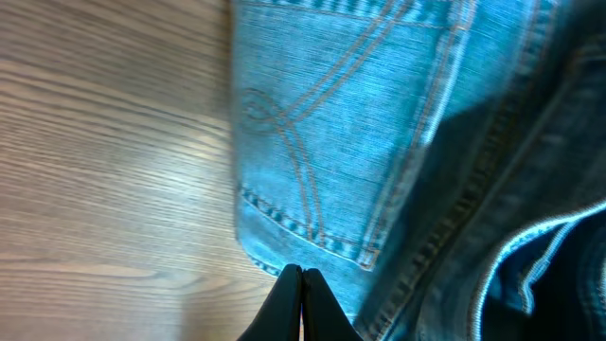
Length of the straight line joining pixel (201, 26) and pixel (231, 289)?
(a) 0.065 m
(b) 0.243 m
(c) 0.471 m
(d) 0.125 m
b
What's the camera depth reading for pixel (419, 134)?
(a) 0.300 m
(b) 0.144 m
b
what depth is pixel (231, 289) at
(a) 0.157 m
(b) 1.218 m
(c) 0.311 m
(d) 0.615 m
c
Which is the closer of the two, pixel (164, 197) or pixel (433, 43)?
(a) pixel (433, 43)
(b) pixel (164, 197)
a
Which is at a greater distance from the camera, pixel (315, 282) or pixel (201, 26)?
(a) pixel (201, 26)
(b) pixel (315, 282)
a
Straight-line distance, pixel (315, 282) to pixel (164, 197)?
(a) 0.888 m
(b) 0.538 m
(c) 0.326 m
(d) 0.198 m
d
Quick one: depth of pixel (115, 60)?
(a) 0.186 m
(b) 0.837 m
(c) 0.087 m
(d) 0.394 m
a
